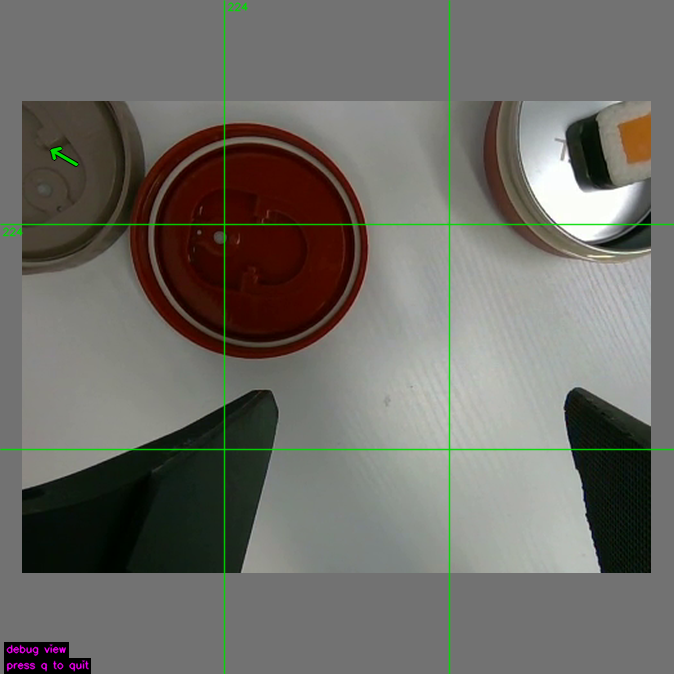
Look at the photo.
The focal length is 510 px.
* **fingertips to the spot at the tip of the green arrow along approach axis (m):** 0.148
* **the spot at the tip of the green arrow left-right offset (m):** left: 0.182
